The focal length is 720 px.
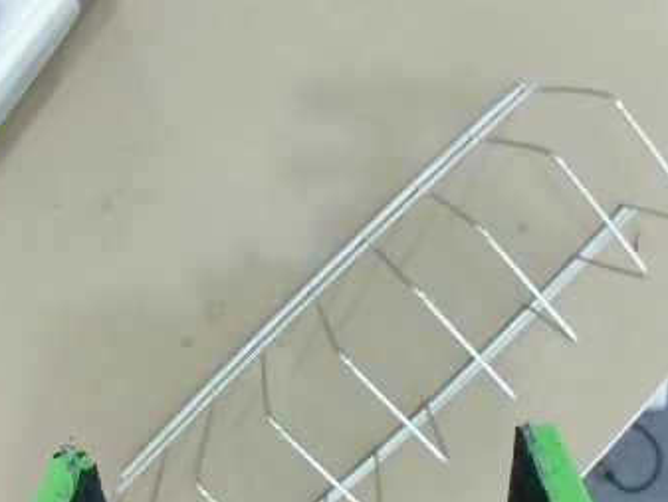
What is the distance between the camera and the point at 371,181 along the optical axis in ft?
1.18

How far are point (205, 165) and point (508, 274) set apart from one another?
165 mm

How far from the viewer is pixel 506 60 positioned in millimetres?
353

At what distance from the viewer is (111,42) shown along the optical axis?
342mm

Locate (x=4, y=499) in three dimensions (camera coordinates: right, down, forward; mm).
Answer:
(-194, 144, 377)

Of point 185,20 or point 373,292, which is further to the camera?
point 373,292

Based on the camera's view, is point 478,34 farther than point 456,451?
No

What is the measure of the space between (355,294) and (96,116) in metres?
0.16

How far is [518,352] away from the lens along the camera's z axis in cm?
37.6

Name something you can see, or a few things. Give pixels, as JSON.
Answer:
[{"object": "wire rack", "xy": [403, 352]}]

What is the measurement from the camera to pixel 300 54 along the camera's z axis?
0.35 metres

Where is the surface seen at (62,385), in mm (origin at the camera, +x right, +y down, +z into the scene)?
(-147, 72, 368)

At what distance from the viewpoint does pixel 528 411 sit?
1.251 feet

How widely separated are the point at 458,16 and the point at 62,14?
0.19 metres

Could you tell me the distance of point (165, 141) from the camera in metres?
0.35

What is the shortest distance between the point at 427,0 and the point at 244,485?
27.4cm

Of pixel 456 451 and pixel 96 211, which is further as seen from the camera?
pixel 456 451

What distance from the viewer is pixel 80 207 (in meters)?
0.35
